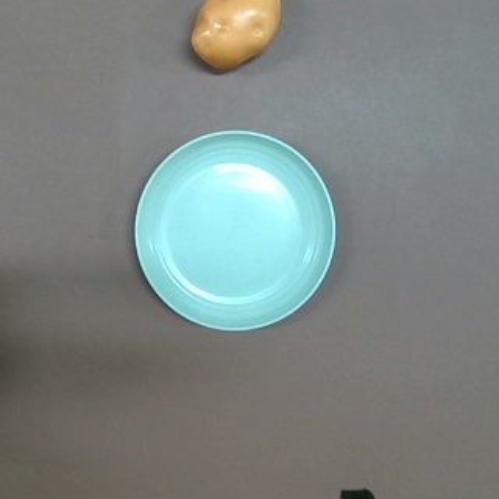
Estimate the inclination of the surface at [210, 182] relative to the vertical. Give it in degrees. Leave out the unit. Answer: 88
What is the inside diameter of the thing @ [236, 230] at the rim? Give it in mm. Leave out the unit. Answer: 184
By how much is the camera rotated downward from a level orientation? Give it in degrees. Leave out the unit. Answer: 84
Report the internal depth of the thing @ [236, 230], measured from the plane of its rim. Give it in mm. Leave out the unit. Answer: 13
